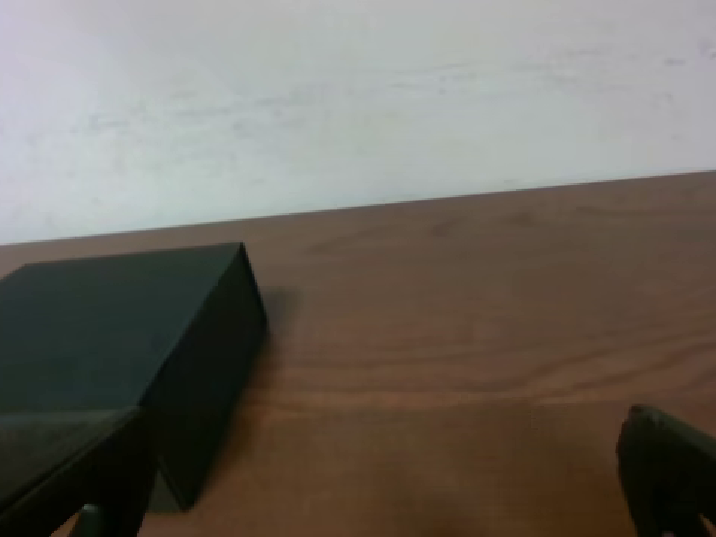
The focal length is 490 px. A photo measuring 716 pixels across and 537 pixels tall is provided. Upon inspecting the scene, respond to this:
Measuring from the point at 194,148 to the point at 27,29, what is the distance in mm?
221

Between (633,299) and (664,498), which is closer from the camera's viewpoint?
(664,498)

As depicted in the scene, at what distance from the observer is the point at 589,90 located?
53.4cm

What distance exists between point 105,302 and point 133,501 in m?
0.29

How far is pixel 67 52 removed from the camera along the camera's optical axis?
0.58 m

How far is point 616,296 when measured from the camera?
0.39 m

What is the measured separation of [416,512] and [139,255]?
0.962ft

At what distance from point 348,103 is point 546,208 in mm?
262

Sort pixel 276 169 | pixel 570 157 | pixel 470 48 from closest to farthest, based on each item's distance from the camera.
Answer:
1. pixel 470 48
2. pixel 570 157
3. pixel 276 169

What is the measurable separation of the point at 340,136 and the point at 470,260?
234 millimetres

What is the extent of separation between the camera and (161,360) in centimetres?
27.5

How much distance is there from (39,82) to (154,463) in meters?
0.67

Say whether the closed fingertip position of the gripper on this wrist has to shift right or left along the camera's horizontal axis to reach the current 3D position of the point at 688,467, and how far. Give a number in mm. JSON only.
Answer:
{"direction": "right", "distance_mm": 46}

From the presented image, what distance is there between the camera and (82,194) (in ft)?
2.23

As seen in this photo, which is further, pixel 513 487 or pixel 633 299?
pixel 633 299

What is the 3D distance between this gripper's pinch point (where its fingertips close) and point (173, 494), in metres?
0.23

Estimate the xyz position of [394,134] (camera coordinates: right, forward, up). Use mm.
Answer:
(45, 586, 162)

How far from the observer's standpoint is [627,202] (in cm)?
53.0

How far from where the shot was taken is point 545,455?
278 mm

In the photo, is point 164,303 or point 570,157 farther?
point 570,157

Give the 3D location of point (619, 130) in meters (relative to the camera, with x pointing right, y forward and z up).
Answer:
(0.308, 0.551, 0.162)

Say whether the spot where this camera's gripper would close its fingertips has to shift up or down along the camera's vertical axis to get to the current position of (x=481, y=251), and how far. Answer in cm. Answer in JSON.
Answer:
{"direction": "up", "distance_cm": 5.2}

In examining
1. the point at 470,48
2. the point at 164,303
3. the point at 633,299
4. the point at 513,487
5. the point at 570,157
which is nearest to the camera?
the point at 513,487

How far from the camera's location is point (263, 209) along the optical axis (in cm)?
65.8

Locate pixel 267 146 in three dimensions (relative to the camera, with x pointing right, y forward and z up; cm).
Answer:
(-11.2, 61.2, 15.3)

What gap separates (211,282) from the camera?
0.34 meters

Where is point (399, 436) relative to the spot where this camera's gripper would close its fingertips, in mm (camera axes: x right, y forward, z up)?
(22, 213, -73)
